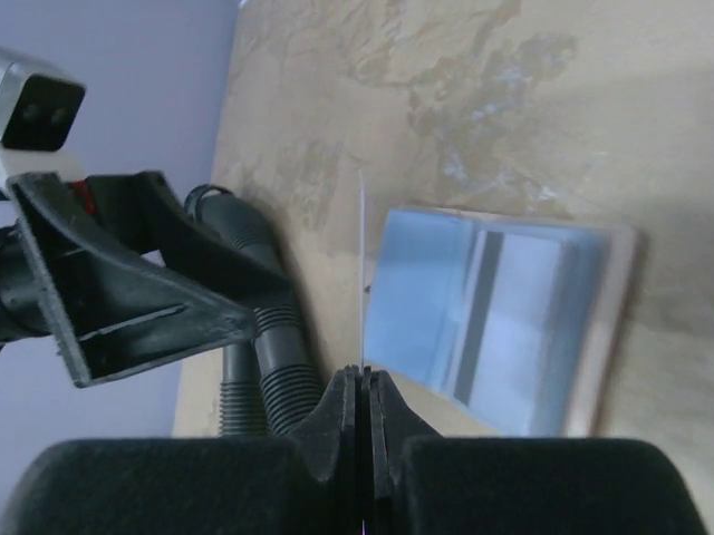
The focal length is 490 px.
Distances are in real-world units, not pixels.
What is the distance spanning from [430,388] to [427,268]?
0.07 m

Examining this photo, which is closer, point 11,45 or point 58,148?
point 58,148

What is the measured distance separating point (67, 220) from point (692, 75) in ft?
0.86

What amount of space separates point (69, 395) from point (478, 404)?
694mm

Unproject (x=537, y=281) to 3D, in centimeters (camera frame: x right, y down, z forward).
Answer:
(7.7, 0.6, 20.5)

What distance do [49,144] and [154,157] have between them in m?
0.47

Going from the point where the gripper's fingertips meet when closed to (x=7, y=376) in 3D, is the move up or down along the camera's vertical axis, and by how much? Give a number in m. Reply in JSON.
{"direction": "down", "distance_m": 0.113}

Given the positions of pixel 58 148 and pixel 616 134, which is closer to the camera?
pixel 616 134

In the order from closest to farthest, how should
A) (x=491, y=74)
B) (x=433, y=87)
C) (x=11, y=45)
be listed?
1. (x=491, y=74)
2. (x=433, y=87)
3. (x=11, y=45)

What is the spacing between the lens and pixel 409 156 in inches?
12.66

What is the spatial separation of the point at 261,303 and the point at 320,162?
0.18 meters

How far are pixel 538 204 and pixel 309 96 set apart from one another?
0.30 metres

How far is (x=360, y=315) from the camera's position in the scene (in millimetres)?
347

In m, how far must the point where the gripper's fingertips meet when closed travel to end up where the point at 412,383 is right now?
0.15

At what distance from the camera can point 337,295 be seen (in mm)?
381

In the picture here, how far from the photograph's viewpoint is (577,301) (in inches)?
7.50

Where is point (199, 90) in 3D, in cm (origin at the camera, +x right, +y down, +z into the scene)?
(-23.5, -26.4, 73.1)

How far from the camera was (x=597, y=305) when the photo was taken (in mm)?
190

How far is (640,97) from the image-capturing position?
194mm

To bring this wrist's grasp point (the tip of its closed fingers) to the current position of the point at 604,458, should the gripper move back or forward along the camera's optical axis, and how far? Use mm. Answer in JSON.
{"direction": "back", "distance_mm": 113}

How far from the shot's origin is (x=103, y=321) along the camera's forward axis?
0.23 m

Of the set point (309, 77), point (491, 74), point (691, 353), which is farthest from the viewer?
point (309, 77)

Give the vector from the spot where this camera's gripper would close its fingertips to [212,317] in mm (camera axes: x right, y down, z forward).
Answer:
(-70, -14, 85)

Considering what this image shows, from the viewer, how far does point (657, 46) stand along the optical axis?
0.624 feet

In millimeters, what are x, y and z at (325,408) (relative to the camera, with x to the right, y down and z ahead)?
(-7, 32, 110)

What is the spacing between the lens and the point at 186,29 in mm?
711

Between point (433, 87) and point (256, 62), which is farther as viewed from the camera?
point (256, 62)
